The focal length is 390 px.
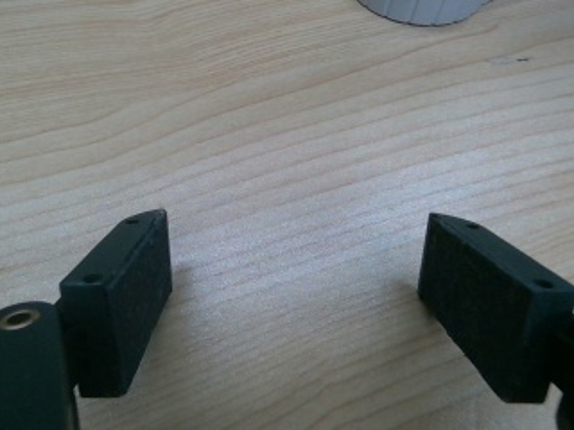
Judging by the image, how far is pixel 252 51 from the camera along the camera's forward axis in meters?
0.202

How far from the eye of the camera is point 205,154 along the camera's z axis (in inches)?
6.54

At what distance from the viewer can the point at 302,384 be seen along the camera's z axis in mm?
134

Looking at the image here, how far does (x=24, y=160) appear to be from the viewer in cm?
15.4

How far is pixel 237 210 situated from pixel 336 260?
44mm

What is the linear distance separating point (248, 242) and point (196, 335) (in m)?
0.041

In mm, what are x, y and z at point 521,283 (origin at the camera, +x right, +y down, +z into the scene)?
(47, 14, 82)

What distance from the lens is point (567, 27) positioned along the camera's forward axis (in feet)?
0.795

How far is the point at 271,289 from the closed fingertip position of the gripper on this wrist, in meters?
0.040

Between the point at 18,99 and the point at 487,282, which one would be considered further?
the point at 18,99

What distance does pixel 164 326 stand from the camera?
0.134 metres

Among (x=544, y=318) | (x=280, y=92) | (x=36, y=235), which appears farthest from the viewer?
(x=280, y=92)

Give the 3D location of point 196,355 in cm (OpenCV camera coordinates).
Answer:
(-3.1, 4.8, 13.1)

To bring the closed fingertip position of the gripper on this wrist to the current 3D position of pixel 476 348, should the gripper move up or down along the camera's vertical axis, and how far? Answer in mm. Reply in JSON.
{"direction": "down", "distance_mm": 25}

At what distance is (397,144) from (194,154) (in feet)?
0.308

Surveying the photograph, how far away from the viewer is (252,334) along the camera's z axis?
13.8 centimetres

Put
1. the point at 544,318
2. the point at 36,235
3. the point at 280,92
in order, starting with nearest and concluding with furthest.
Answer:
the point at 544,318 → the point at 36,235 → the point at 280,92

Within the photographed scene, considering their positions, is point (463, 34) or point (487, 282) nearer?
point (487, 282)

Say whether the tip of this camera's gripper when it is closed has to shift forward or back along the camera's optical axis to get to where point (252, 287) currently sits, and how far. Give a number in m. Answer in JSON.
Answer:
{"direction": "forward", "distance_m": 0.032}

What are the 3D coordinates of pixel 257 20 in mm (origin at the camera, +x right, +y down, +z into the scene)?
(-17, -107, 213)

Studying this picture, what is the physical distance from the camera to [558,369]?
8.1 cm

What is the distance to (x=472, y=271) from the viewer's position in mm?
98

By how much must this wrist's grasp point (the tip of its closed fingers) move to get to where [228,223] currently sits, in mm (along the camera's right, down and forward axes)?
(-25, -4, 41)

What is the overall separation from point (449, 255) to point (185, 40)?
0.538 feet

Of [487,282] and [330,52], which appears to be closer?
[487,282]

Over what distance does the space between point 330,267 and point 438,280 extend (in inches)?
1.65

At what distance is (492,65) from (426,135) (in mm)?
69
